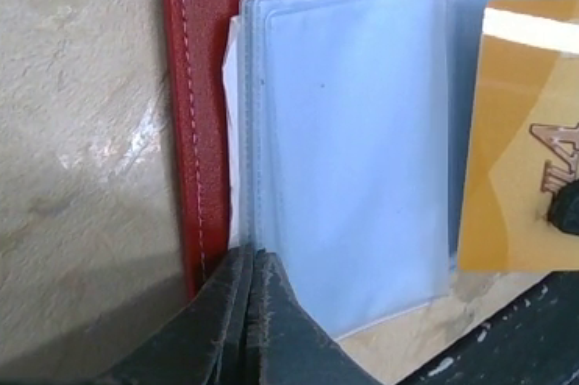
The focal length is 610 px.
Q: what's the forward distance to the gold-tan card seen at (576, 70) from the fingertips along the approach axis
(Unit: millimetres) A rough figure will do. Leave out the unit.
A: 47
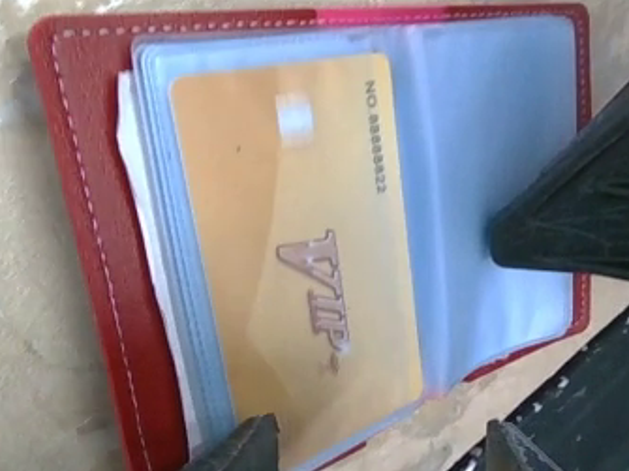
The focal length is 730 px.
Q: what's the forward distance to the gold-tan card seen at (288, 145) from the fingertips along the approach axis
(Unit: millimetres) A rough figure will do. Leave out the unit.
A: 48
